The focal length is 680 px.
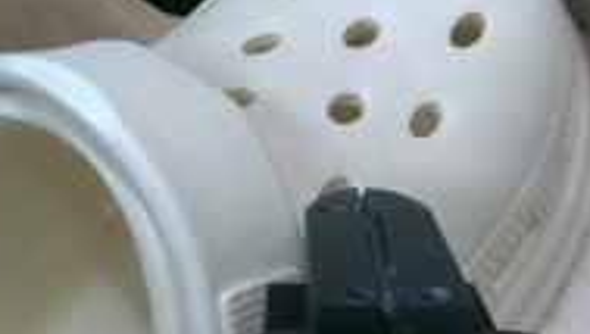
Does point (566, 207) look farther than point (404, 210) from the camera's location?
Yes

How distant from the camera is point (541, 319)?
16.6cm

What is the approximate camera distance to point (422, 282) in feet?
0.265

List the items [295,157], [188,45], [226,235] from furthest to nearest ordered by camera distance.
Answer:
[188,45], [295,157], [226,235]

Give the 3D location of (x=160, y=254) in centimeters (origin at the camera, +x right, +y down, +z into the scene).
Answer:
(-1.8, 1.2, 9.1)

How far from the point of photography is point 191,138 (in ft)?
0.311

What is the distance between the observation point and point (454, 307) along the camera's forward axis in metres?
0.076

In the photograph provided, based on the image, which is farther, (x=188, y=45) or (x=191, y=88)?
(x=188, y=45)

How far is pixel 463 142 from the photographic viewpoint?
124 mm

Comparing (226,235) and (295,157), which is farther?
(295,157)

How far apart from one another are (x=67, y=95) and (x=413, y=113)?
0.063 m

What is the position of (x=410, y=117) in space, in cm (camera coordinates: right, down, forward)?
(2.1, -0.9, 12.7)

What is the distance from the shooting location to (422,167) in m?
0.122

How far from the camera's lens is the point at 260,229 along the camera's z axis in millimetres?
96

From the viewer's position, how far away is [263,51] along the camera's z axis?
0.145m

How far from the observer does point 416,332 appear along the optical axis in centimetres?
7.6

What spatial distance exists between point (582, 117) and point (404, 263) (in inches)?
3.93

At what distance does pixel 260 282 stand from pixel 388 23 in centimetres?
6.9

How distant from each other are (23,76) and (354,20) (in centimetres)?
7.1

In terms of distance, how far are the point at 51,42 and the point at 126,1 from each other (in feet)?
0.112

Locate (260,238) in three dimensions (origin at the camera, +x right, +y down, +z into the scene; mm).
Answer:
(-5, 10, 96)

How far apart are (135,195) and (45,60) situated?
0.023 metres

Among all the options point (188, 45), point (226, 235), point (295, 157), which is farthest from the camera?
point (188, 45)
